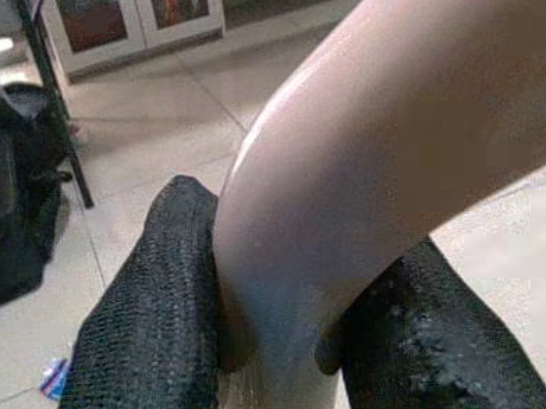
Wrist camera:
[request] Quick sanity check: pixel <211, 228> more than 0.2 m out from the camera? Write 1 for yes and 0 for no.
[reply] 0
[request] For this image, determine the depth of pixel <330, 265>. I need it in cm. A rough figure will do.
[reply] About 6 cm
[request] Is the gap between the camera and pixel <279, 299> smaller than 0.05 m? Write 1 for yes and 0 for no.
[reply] 0
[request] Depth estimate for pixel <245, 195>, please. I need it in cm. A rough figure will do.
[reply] About 7 cm
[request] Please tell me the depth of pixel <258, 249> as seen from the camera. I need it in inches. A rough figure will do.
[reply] About 3 in
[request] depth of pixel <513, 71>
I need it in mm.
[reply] About 67 mm
